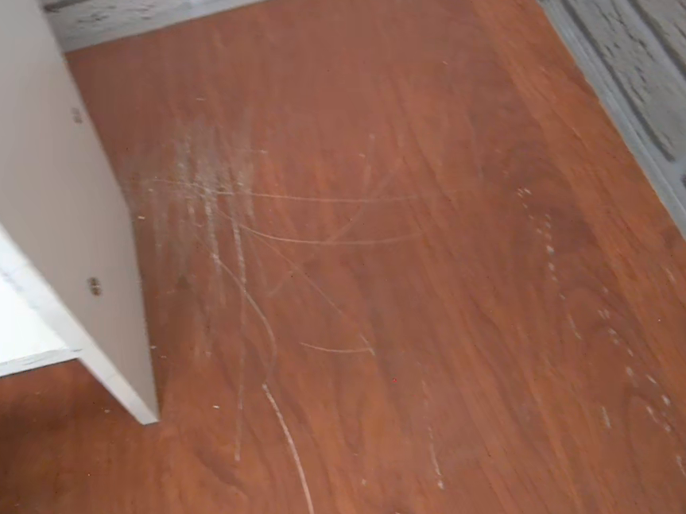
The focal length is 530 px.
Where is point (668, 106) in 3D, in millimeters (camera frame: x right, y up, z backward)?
(211, 93, -452)

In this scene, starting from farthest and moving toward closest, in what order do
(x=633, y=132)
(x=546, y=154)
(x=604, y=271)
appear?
(x=633, y=132), (x=546, y=154), (x=604, y=271)

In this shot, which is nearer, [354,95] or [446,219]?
[446,219]

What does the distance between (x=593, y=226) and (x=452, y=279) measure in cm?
9.1

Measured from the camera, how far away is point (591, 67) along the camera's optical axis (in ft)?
1.691

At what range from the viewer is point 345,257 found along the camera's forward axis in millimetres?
357

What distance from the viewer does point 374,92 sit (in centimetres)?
42.8

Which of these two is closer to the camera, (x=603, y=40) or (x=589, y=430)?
(x=589, y=430)

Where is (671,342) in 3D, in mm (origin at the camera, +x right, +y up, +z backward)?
(170, -46, -348)

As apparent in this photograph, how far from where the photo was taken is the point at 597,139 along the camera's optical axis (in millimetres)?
416

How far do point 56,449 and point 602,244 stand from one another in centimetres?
34.7

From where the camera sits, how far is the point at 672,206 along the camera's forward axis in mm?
455

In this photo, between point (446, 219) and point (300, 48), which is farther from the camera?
point (300, 48)

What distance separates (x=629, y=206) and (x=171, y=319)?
29.0cm

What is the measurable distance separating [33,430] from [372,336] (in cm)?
21.2

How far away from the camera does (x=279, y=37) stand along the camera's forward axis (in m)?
0.453

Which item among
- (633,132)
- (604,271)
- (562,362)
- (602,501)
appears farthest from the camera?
(633,132)

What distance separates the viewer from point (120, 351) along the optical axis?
23.2 cm

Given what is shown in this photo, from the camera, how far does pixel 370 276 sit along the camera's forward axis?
353mm

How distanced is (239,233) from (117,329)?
0.136m

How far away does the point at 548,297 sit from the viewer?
1.165 ft

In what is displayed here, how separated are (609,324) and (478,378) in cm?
7.9

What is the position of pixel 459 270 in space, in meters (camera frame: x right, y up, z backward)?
(0.065, -0.009, -0.359)
